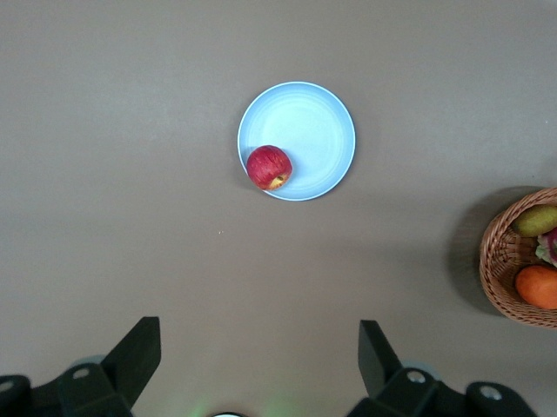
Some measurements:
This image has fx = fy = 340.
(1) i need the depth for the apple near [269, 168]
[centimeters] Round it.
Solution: 54 cm
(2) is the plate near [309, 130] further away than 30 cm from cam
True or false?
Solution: true
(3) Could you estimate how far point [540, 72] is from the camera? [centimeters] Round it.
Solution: 56 cm
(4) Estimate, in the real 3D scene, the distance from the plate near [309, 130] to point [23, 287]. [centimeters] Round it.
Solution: 64 cm
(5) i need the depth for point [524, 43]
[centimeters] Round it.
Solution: 55 cm
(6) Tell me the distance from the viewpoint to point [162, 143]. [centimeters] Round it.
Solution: 61 cm
